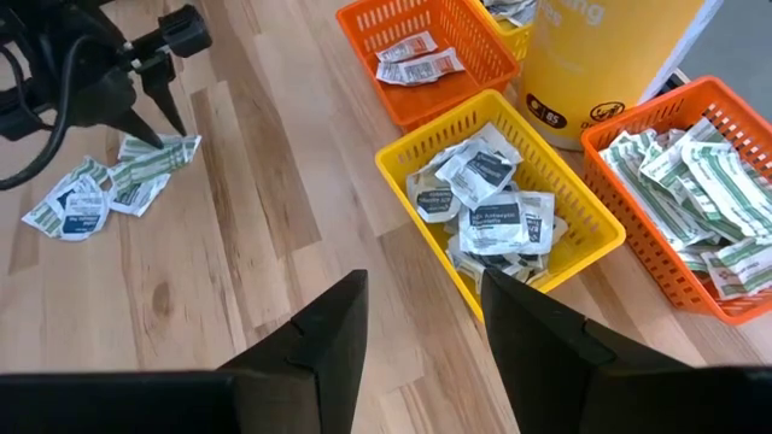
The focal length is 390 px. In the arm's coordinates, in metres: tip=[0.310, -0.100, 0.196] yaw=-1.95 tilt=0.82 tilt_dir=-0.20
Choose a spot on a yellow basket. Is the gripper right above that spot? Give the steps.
Yellow basket: pixel (594, 236)
Going straight down, the gripper lands at: (455, 356)
Offset right in the image ~ 0.104 m
Offset up in the image ~ 0.076 m
Image right, in the arm's axes = (cos(yaw), sin(yaw)) = (cos(-1.95), sin(-1.95)) = (-0.370, -0.929)
Image up, in the arm's axes = (-sin(yaw), cos(yaw)) = (0.929, -0.370)
Move = offset right * image right + offset up * image up = 0.104 * (-0.370, -0.929) + 0.076 * (0.929, -0.370) = (0.032, -0.125) m
Goal = tip + move = (0.310, -0.100) + (0.032, -0.125) = (0.342, -0.225) m
Distance to move = sqrt(0.032**2 + (-0.125)**2) = 0.129 m
Lined up (within 0.02 m)? 0.129 >= 0.02, so no
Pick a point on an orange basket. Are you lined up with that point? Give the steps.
Orange basket: pixel (703, 98)
Going straight down, the gripper lands at: (455, 356)
Offset right in the image ~ 0.199 m
Offset up in the image ~ 0.176 m
Image right, in the arm's axes = (cos(yaw), sin(yaw)) = (cos(-1.95), sin(-1.95)) = (-0.370, -0.929)
Image up, in the arm's axes = (-sin(yaw), cos(yaw)) = (0.929, -0.370)
Move = offset right * image right + offset up * image up = 0.199 * (-0.370, -0.929) + 0.176 * (0.929, -0.370) = (0.090, -0.250) m
Goal = tip + move = (0.310, -0.100) + (0.090, -0.250) = (0.400, -0.350) m
Distance to move = sqrt(0.090**2 + (-0.250)**2) = 0.266 m
Lined up (within 0.02 m)? 0.266 >= 0.02, so no
